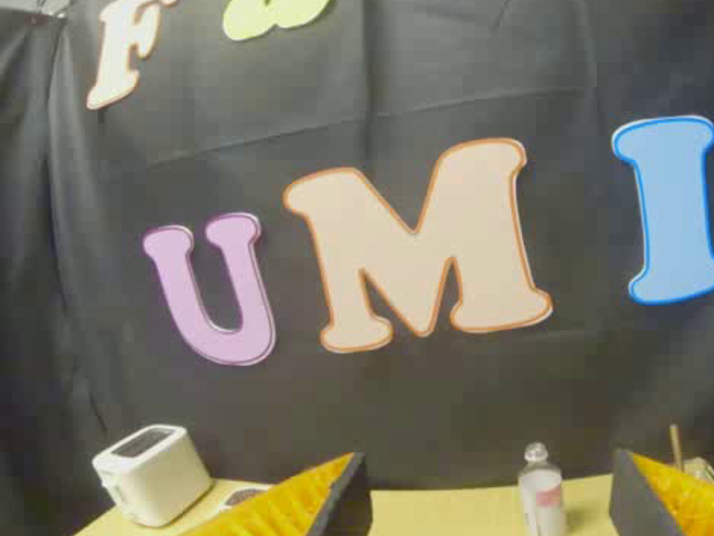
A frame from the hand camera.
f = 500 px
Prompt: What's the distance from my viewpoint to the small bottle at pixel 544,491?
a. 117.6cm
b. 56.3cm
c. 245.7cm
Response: b

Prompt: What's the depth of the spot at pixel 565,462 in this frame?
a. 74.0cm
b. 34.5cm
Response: a

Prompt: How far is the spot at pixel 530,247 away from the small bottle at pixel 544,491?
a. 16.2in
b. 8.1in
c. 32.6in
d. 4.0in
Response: a

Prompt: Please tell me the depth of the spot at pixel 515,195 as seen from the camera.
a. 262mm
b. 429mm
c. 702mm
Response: c

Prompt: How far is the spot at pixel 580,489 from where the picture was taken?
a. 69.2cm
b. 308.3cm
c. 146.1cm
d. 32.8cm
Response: a

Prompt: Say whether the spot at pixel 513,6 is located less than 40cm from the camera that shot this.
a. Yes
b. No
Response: b

